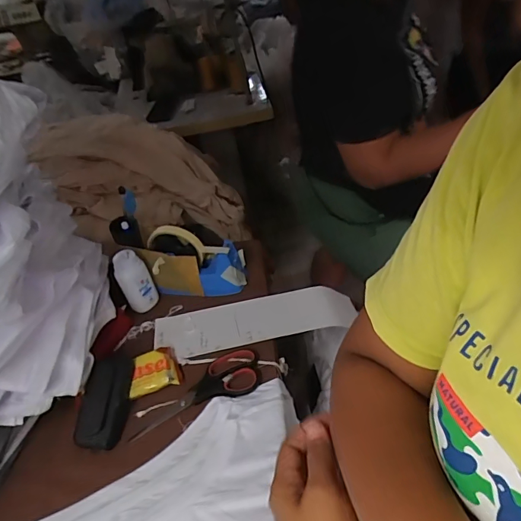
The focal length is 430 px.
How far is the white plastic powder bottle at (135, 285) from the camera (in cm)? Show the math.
Edge pixels: (119, 250), (150, 310)
True size ≈ 9.8 cm
Apparent size = √((150 − 119)² + (310 − 250)²) = 68 px
Distance from the camera = focal length × true size ÷ apparent size = 430 × 9.8 ÷ 68 = 62.0 cm
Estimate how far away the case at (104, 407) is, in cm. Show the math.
Edge pixels: (119, 354), (93, 450)
True size ≈ 12.1 cm
Apparent size = √((119 − 93)² + (450 − 354)²) = 99 px
Distance from the camera = focal length × true size ÷ apparent size = 430 × 12.1 ÷ 99 = 52.6 cm
